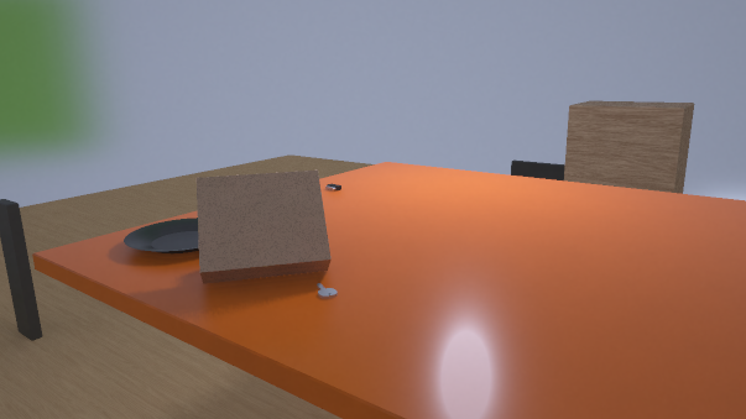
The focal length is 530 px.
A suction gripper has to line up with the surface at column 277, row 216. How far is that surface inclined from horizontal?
51°
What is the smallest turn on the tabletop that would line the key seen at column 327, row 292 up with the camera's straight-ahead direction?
27°
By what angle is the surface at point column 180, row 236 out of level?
1°
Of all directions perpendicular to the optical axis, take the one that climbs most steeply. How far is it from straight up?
15°
